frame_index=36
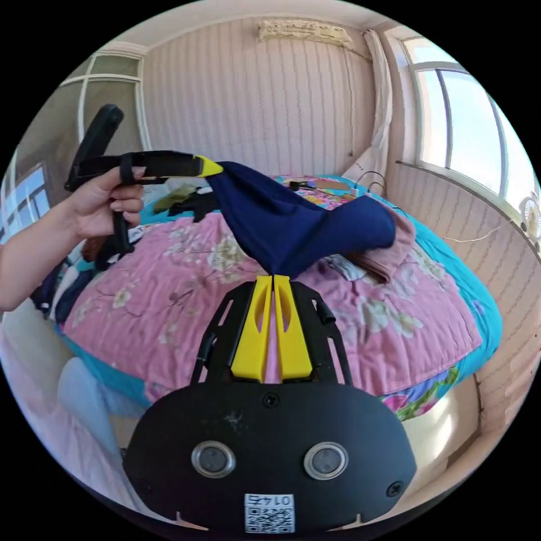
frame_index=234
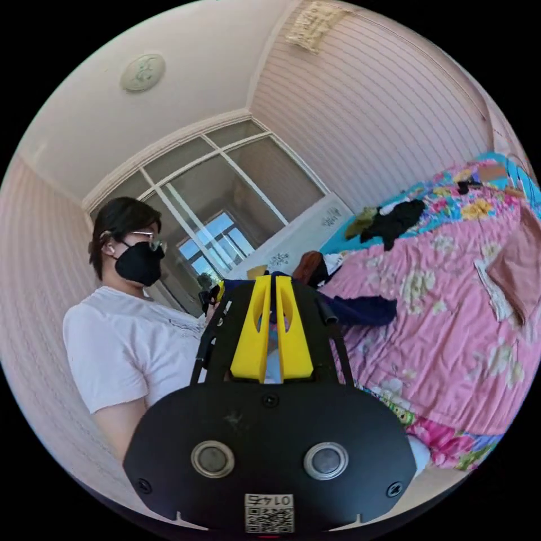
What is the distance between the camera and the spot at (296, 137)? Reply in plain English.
It's 155.5 cm away.

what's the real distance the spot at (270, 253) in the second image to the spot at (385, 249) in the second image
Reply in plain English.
Roughly 100.6 cm in a straight line.

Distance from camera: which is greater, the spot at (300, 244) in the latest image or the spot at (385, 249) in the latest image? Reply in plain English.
It would be the spot at (300, 244) in the latest image.

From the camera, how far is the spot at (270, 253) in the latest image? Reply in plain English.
Depth: 151.7 cm.

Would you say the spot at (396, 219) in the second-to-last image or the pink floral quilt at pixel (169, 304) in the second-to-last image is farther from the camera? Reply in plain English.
Farther: the spot at (396, 219) in the second-to-last image

